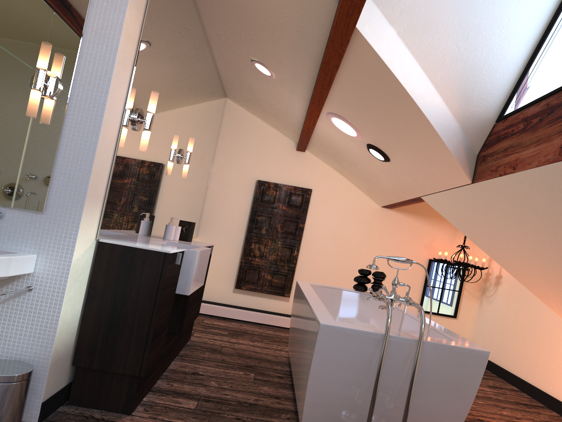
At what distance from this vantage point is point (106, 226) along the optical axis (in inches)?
98.7

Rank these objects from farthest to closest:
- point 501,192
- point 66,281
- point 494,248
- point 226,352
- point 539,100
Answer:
point 226,352 > point 494,248 > point 501,192 > point 539,100 > point 66,281

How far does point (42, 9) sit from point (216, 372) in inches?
95.9

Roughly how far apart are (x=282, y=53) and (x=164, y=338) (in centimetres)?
202

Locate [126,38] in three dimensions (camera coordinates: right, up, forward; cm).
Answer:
(-74, 91, 231)

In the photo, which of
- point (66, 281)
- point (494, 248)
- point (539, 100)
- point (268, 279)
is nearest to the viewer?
point (66, 281)

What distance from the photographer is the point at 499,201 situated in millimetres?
2880

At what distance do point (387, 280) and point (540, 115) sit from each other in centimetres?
346

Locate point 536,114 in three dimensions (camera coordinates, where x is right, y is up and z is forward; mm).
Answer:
(1307, 595, 2488)

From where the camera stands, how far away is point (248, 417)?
2.72 metres

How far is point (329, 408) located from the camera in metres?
2.36

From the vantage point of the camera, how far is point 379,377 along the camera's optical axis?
221cm

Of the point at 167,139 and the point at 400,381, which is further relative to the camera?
the point at 167,139

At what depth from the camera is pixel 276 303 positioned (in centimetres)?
569

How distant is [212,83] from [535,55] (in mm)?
2880

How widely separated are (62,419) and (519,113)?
2.83m

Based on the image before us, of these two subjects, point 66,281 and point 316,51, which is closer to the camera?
point 66,281

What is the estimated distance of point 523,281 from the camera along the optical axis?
122 inches

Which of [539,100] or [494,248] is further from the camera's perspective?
[494,248]

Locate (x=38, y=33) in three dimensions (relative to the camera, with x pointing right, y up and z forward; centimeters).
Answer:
(-111, 90, 222)

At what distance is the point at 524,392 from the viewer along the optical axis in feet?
14.4

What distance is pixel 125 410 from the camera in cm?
248

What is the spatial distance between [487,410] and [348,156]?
2497 mm
